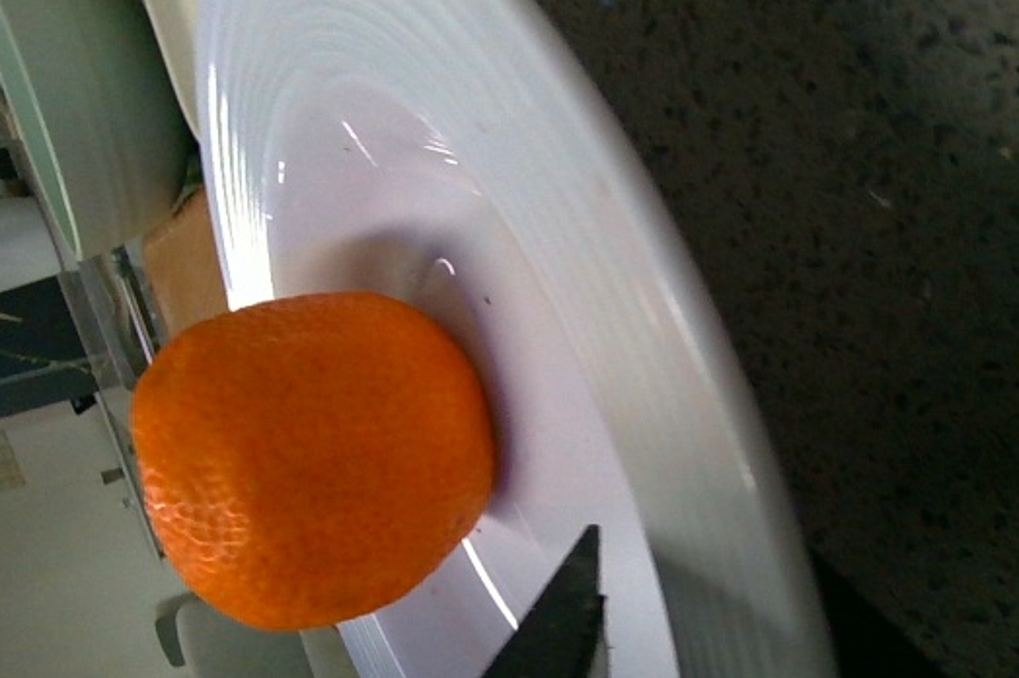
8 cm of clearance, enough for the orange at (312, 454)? yes
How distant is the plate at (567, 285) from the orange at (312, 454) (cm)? roughly 7.9 cm
